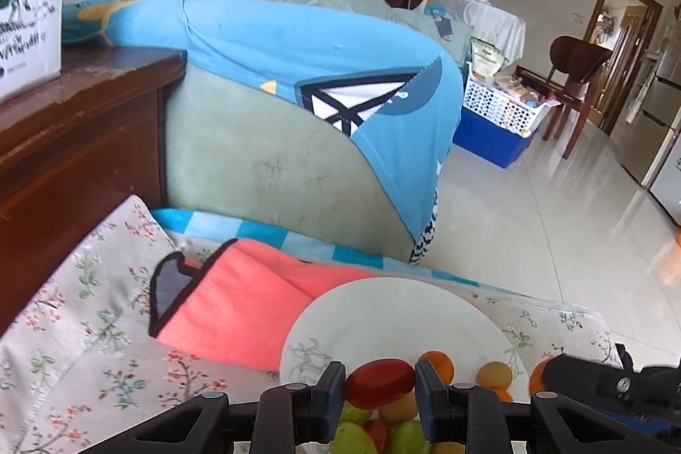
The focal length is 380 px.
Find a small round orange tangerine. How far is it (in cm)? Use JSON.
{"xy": [446, 362], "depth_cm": 28.0}
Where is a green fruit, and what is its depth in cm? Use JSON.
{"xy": [352, 447], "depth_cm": 20.9}
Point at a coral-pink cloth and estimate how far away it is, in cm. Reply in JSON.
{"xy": [239, 316], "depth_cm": 27.7}
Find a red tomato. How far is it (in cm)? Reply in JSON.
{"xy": [378, 429], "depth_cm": 23.7}
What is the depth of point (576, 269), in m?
1.19
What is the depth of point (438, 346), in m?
0.33
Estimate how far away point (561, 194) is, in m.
1.70
